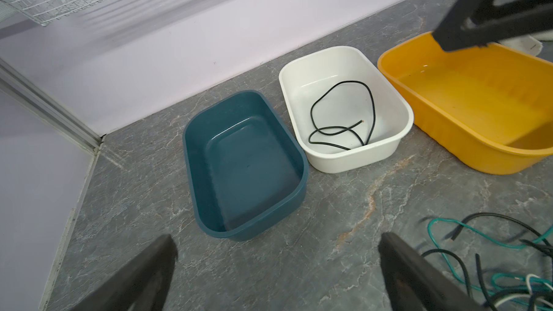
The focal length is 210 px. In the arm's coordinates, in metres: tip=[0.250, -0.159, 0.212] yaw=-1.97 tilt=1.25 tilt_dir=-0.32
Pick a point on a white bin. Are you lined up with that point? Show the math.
White bin: pixel (313, 73)
Spot straight below the gripper: (313, 307)
Offset right in the image ≈ 0.057 m
Offset up in the image ≈ 0.370 m
Image right, in the arm's axes = (cos(yaw), sin(yaw)) = (cos(-1.97), sin(-1.97)) = (-0.389, -0.921)
Image up, in the arm's axes = (-sin(yaw), cos(yaw)) = (0.921, -0.389)
Move = offset right × image right + offset up × image up = 0.057 × (-0.389, -0.921) + 0.370 × (0.921, -0.389) = (0.319, -0.196) m
New position = tip + move = (0.250, -0.159) + (0.319, -0.196) = (0.569, -0.355) m
Length of the move = √(0.319² + (-0.196)²) = 0.374 m
Lined up (within 0.02 m)? 0.374 ≥ 0.02, so no
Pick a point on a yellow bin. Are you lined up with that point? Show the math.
Yellow bin: pixel (484, 96)
Spot straight below the gripper: (313, 307)
Offset right in the image ≈ 0.318 m
Offset up in the image ≈ 0.244 m
Image right, in the arm's axes = (cos(yaw), sin(yaw)) = (cos(-1.97), sin(-1.97)) = (-0.389, -0.921)
Image up, in the arm's axes = (-sin(yaw), cos(yaw)) = (0.921, -0.389)
Move = offset right × image right + offset up × image up = 0.318 × (-0.389, -0.921) + 0.244 × (0.921, -0.389) = (0.101, -0.388) m
New position = tip + move = (0.250, -0.159) + (0.101, -0.388) = (0.351, -0.547) m
Length of the move = √(0.101² + (-0.388)²) = 0.401 m
Lined up (within 0.02 m)? 0.401 ≥ 0.02, so no
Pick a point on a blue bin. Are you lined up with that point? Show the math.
Blue bin: pixel (245, 157)
Spot straight below the gripper: (313, 307)
Offset right in the image ≈ -0.095 m
Offset up in the image ≈ 0.208 m
Image right, in the arm's axes = (cos(yaw), sin(yaw)) = (cos(-1.97), sin(-1.97)) = (-0.389, -0.921)
Image up, in the arm's axes = (-sin(yaw), cos(yaw)) = (0.921, -0.389)
Move = offset right × image right + offset up × image up = -0.095 × (-0.389, -0.921) + 0.208 × (0.921, -0.389) = (0.229, 0.007) m
New position = tip + move = (0.250, -0.159) + (0.229, 0.007) = (0.479, -0.152) m
Length of the move = √(0.229² + 0.007²) = 0.229 m
Lined up (within 0.02 m)? 0.229 ≥ 0.02, so no
